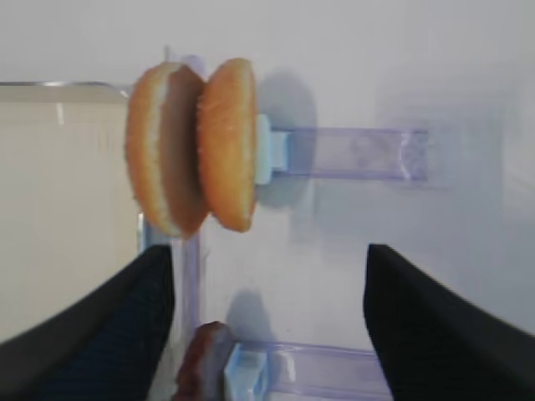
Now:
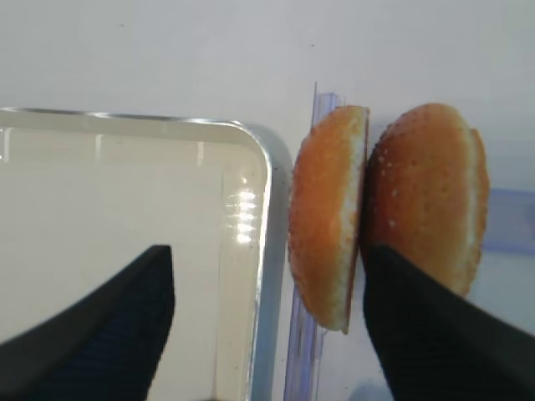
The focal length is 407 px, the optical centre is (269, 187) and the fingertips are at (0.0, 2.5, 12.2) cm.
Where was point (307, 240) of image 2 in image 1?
[132, 165]
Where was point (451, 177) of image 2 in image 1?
[229, 110]
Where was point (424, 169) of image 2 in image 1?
[215, 105]
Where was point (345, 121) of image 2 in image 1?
[153, 74]
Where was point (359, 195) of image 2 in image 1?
[164, 129]
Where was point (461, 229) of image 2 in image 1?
[237, 148]
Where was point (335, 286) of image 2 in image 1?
[155, 198]
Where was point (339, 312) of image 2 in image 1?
[166, 218]
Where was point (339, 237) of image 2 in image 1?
[147, 159]
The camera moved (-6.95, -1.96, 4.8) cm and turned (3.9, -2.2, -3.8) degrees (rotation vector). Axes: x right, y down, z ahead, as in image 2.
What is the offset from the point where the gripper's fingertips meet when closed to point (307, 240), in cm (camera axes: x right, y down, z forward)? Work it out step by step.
Match in image 1: (132, 165)
Lens distortion: small
With the camera's turn undone = (132, 165) rotated by (-3.9, 2.2, 3.8) degrees = (150, 184)
Parallax in x = 150 - 307 = -157 px
Pixels from centre = 150 - 269 = -119 px
Depth = (focal length · move right - pixels from centre · move ahead) / parallax = (407 · (-6.95) - (-119) · 4.8) / (-157) = (-2828.65 - (-571.2)) / (-157) = -2257.45 / (-157) = 14.4 cm
Right of the camera = (x - centre x) · depth / focal length = (307 - 269) · 14.4 / 407 = 1.3 cm
Down from the camera = (y - centre y) · depth / focal length = (240 - 187) · 14.4 / 407 = 1.9 cm
Offset = (right, down, depth) - fingertips = (1.3, 1.9, 14.4) - (0.0, 2.5, 12.2) = (1.3, -0.6, 2.2) cm
Would closing now pinch that exact spot? no
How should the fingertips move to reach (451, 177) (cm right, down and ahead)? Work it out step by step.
Match in image 1: (229, 110)
Lens distortion: small
With the camera's turn undone = (229, 110) rotated by (-3.9, 2.2, 3.8) degrees = (249, 137)
Parallax in x = 249 - 451 = -202 px
Pixels from centre = 249 - 269 = -20 px
Depth = (focal length · move right - pixels from centre · move ahead) / parallax = (407 · (-6.95) - (-20) · 4.8) / (-202) = (-2828.65 - (-96)) / (-202) = -2732.65 / (-202) = 13.5 cm
Right of the camera = (x - centre x) · depth / focal length = (451 - 269) · 13.5 / 407 = 6.0 cm
Down from the camera = (y - centre y) · depth / focal length = (177 - 187) · 13.5 / 407 = -0.3 cm
Offset = (right, down, depth) - fingertips = (6.0, -0.3, 13.5) - (0.0, 2.5, 12.2) = (6.0, -2.8, 1.3) cm
Would closing now pinch that exact spot? no
